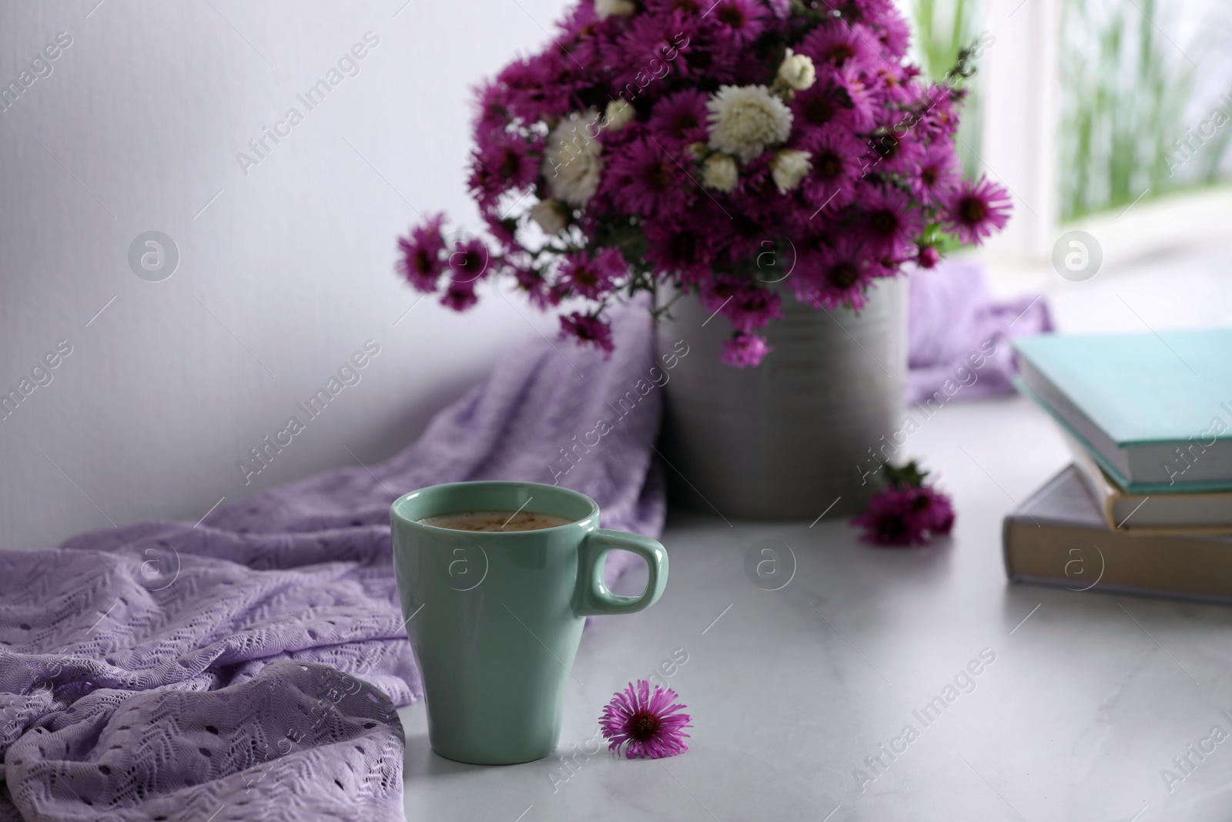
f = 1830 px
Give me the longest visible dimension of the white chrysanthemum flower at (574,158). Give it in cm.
4.7 centimeters
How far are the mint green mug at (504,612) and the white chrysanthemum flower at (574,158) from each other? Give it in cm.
28.2 centimeters
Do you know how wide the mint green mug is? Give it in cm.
10.8 centimeters
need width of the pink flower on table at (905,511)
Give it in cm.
4.5 centimeters
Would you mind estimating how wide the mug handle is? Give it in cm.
3.9 centimeters
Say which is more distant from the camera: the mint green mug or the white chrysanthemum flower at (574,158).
the white chrysanthemum flower
